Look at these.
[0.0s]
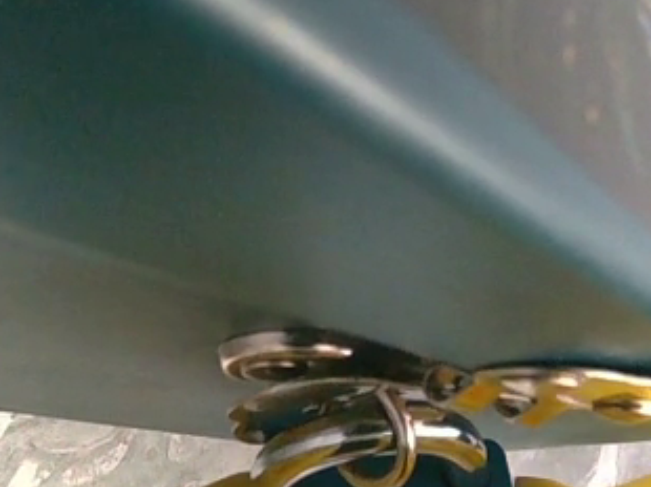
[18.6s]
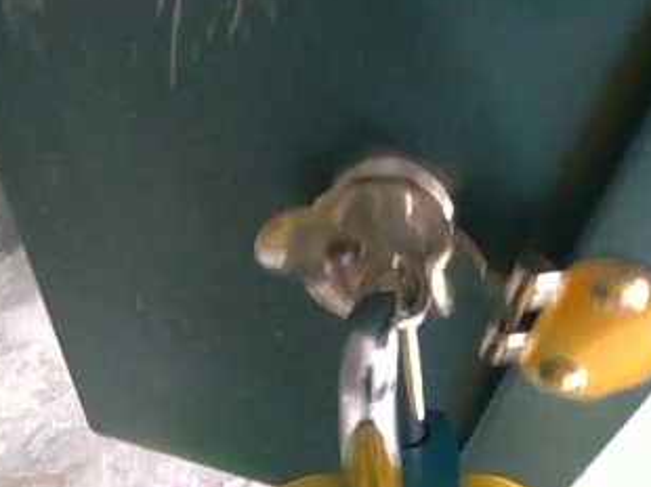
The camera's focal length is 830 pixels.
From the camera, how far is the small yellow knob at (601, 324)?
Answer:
Maybe 8.1 cm.
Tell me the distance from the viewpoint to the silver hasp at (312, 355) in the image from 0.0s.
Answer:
Maybe 6.6 cm.
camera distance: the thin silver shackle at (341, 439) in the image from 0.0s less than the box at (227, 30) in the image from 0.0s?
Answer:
no
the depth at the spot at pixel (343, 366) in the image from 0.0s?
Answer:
Around 7.0 cm.
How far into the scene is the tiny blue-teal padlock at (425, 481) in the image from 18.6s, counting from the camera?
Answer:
Close to 7.8 cm.
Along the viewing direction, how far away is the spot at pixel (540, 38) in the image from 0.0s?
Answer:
I'd say 4.9 cm.
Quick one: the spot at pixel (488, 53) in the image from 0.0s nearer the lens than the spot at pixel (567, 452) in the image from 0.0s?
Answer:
yes
